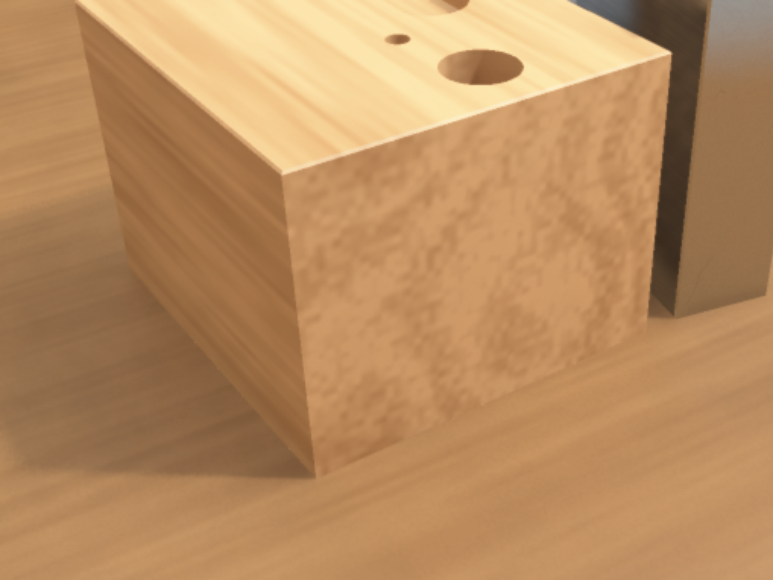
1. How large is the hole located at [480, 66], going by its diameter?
1.6 cm.
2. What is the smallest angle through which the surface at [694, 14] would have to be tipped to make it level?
90 deg.
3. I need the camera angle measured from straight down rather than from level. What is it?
56 deg.
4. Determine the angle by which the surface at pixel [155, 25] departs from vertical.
90 deg.
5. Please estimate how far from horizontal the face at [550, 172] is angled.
90 deg.
